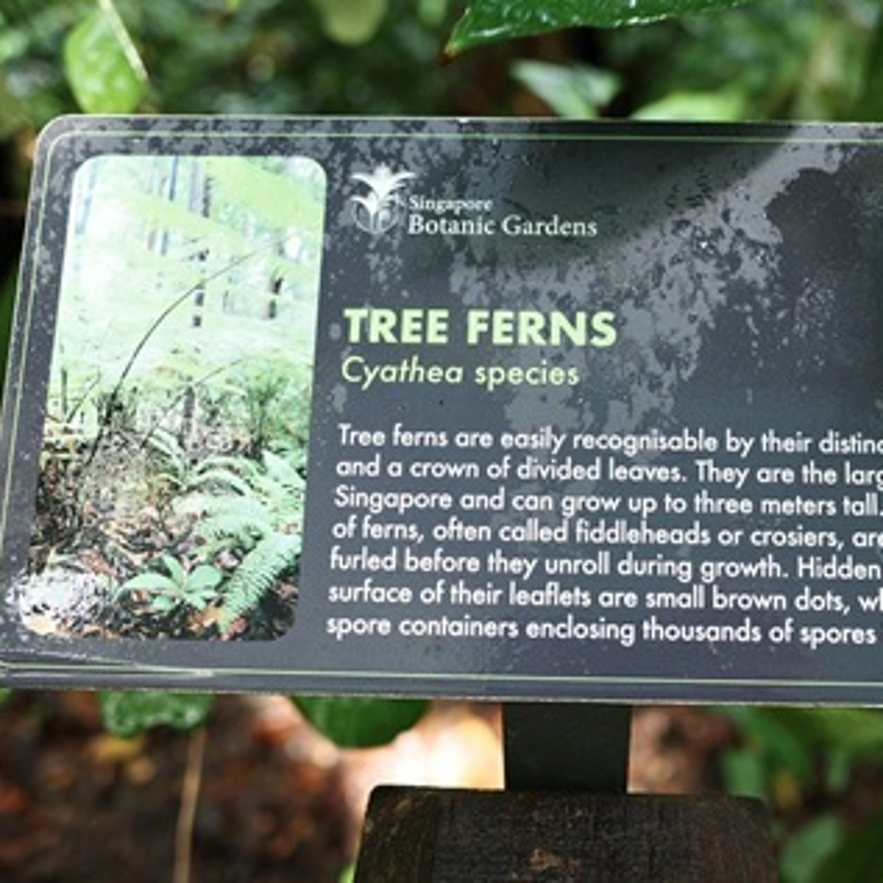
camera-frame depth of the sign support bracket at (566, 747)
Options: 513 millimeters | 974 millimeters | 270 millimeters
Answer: 513 millimeters
